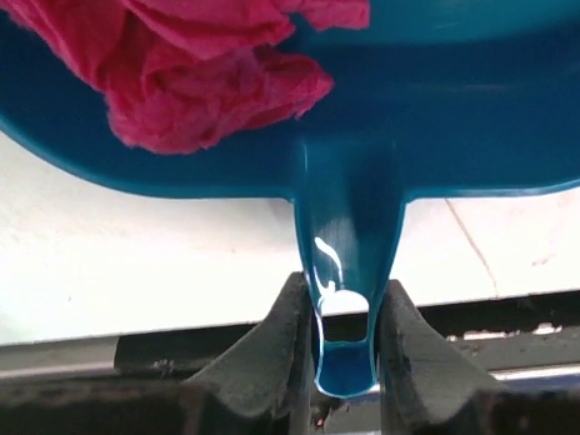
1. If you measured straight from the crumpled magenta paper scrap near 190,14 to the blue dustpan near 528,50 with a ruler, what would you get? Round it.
0.06 m
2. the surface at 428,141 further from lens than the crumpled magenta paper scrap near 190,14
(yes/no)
Yes
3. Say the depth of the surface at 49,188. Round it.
0.14 m
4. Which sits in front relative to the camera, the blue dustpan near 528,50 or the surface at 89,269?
The blue dustpan near 528,50
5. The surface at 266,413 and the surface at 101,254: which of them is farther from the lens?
The surface at 101,254
